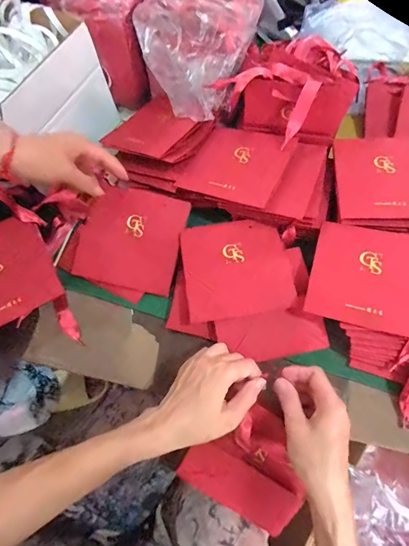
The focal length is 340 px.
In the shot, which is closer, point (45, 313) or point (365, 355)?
point (365, 355)

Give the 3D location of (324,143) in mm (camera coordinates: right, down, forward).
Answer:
(180, -195, 489)

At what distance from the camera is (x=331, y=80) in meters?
0.46

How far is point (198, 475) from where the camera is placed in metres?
0.44

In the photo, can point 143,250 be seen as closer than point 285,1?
Yes

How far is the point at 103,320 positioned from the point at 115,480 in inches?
8.30

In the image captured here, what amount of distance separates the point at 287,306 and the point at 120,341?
0.23 metres

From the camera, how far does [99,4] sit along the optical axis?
0.49m

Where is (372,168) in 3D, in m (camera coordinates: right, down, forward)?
(0.240, -0.149, 0.463)

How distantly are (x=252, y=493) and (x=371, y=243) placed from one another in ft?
1.13

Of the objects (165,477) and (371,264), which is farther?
(165,477)

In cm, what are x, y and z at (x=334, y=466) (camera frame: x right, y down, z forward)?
(11.9, 17.6, 31.6)

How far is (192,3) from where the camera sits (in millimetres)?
455

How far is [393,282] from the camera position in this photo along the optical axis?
40.8 cm

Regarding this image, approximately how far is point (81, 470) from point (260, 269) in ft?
0.96

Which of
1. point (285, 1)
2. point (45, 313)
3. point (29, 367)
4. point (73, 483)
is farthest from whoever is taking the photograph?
point (29, 367)

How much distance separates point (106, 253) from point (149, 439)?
0.26m

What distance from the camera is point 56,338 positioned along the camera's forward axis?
48.4cm

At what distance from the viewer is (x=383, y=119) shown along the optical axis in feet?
1.80

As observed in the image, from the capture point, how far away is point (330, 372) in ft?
1.41

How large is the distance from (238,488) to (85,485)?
19.0 cm

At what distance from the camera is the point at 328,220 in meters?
0.46

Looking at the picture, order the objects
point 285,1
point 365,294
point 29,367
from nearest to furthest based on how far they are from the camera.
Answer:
point 365,294, point 285,1, point 29,367
